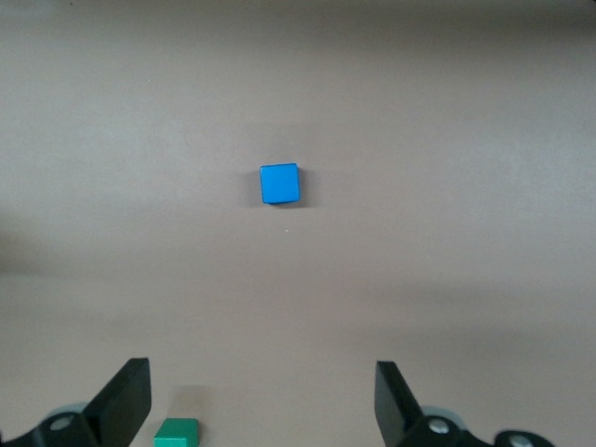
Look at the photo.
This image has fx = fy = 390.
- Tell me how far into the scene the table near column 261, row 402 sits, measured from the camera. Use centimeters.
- 58.4 cm.
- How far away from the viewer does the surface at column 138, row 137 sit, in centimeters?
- 55.9 cm.
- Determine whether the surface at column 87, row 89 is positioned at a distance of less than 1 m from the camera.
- Yes.
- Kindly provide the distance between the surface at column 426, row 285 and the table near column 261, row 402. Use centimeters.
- 30.7 cm.
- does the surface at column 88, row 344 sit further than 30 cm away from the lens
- Yes.
